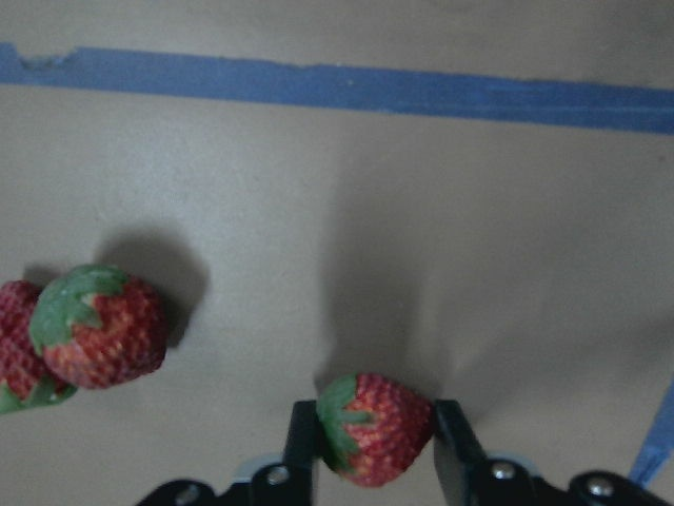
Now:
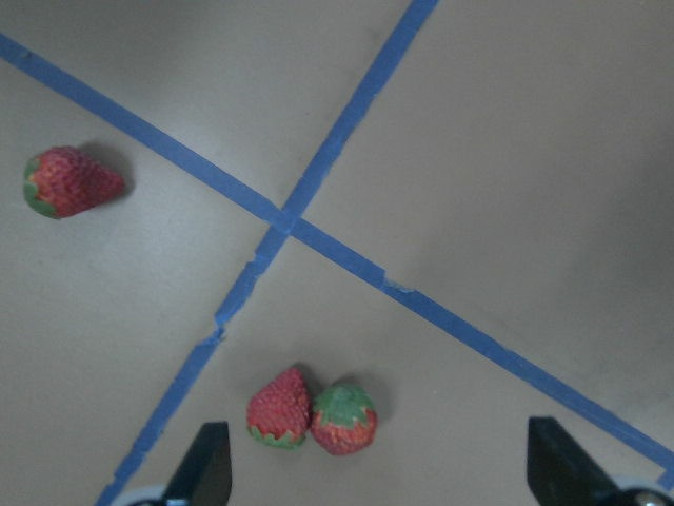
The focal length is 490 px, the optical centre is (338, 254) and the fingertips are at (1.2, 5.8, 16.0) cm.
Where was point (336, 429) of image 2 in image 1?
[61, 350]
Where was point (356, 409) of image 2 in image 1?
[73, 306]
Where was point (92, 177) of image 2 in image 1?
out of view
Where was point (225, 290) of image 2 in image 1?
out of view
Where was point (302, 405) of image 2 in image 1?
[20, 334]
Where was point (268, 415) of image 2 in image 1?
out of view
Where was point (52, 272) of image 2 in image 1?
out of view
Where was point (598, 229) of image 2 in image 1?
out of view
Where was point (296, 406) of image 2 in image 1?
[6, 340]
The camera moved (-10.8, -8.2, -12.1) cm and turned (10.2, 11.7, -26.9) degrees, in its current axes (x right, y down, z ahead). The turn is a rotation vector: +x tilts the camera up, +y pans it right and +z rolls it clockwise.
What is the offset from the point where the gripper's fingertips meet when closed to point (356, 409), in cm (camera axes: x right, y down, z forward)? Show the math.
Match in image 1: (73, 306)
Lens distortion: small
With the camera's turn undone = (73, 306) rotated by (-10.2, -11.7, 26.9) degrees = (-92, 234)
Parallax in x = -92 - 356 = -448 px
Pixels from centre = -92 - 338 = -430 px
Depth = (focal length * move right - pixels from centre * move ahead) / parallax = (490 * (-10.8) - (-430) * (-12.1)) / (-448) = (-5292 - 5203) / (-448) = -10495 / (-448) = 23.4 cm
Right of the camera = (x - centre x) * depth / focal length = (356 - 338) * 23.4 / 490 = 0.9 cm
Down from the camera = (y - centre y) * depth / focal length = (409 - 254) * 23.4 / 490 = 7.4 cm
From the fingertips = (right, down, depth) - fingertips = (0.9, 7.4, 23.4) - (1.2, 5.8, 16.0) = (-0.3, 1.6, 7.4) cm
Between the fingers? no
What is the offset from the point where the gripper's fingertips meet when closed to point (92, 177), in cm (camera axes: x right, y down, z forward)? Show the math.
Match in image 1: out of view, so can't triangulate
Depth: about 21.1 cm
Right of the camera = (x - centre x) * depth / focal length = (92 - 338) * 21.1 / 490 = -10.6 cm
Down from the camera = (y - centre y) * depth / focal length = (177 - 254) * 21.1 / 490 = -3.3 cm
From the fingertips = (right, down, depth) - fingertips = (-10.6, -3.3, 21.1) - (1.2, 5.8, 16.0) = (-11.8, -9.1, 5.1) cm
Between the fingers? no
